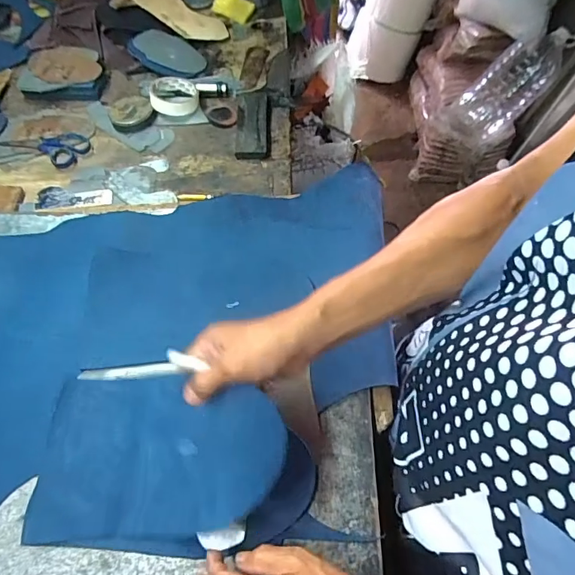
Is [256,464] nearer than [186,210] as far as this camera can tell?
Yes

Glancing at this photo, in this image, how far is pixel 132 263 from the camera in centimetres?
57.1

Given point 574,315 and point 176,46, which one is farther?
point 176,46

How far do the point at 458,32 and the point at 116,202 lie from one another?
1.622 meters

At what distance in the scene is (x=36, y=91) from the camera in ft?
2.675

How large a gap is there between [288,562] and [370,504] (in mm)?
115

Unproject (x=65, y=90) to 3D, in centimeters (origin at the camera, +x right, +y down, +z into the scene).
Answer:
(-42.5, -37.7, 82.3)

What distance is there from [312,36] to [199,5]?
0.273 meters

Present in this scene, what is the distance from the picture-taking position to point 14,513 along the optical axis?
0.456 m

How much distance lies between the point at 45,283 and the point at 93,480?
0.261m

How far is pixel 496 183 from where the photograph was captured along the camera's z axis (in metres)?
0.387

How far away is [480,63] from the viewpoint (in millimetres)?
1712

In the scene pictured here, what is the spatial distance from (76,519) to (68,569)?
4.2 cm

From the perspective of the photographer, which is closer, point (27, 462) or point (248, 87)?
point (27, 462)

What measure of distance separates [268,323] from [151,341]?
200mm

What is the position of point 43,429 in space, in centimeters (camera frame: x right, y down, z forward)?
(-27.0, 15.6, 49.3)

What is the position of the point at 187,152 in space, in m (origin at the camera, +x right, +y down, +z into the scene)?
(-0.168, -0.226, 0.734)

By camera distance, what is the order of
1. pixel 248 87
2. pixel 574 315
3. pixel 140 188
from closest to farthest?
pixel 574 315 < pixel 140 188 < pixel 248 87

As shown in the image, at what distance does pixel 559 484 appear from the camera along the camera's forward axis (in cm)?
25.1

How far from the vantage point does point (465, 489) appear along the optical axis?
12.39 inches

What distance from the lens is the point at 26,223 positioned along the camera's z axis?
643mm

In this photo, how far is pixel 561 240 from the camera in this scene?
272mm

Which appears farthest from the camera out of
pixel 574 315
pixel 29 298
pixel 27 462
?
pixel 29 298
